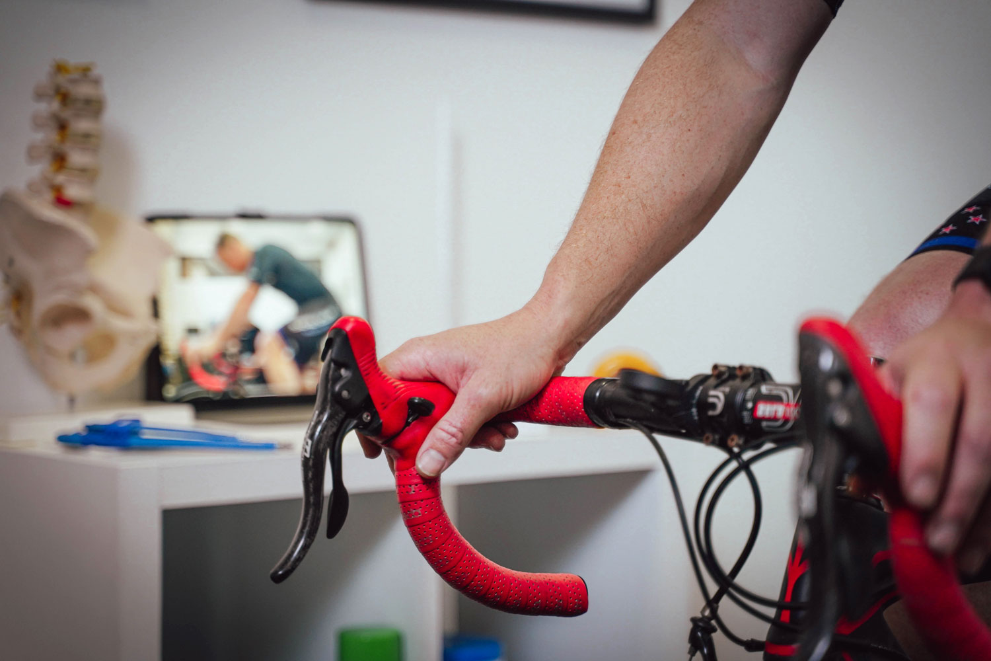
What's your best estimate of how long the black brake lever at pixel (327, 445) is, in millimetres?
155 mm
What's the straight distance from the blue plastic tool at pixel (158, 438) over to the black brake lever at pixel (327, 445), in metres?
0.440 m
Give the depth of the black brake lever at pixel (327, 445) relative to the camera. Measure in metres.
0.785 m
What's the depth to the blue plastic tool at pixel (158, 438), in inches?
46.2 in
